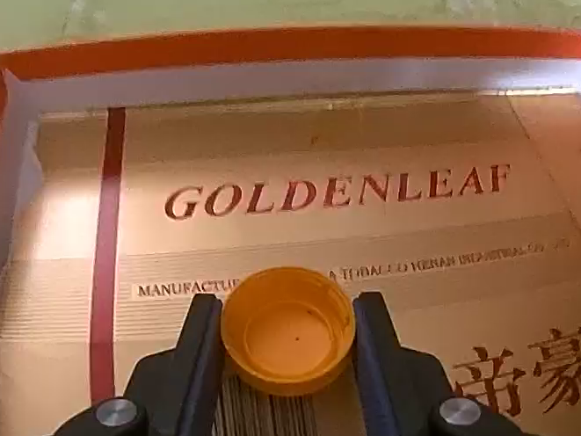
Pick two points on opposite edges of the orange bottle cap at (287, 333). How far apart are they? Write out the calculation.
Physical span ≈ 2.9 cm
Edge pixels: (287, 266), (287, 397)
Apparent span = 397 − 266 = 131 px
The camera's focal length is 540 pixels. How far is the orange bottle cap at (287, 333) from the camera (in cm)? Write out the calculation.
Distance from the camera = focal length × physical span ÷ apparent span = 540 × 2.9 ÷ 131 = 12.0 cm
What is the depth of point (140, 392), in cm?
8.3
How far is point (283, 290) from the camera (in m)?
0.119
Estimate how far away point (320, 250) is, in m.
0.156
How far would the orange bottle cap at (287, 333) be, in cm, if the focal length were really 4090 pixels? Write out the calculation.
Distance from the camera = focal length × physical span ÷ apparent span = 4090 × 2.9 ÷ 131 = 90.5 cm
